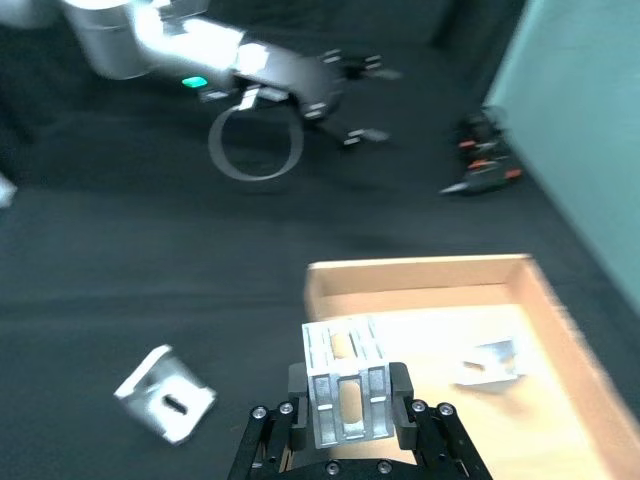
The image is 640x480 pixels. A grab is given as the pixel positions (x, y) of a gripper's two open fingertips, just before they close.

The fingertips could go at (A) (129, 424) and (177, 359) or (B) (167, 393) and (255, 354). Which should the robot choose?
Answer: A

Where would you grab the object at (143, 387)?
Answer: [[110, 413], [208, 376]]

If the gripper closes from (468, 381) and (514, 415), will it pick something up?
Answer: No

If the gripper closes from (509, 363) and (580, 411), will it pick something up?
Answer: No

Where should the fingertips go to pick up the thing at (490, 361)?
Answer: [[476, 365], [521, 395]]

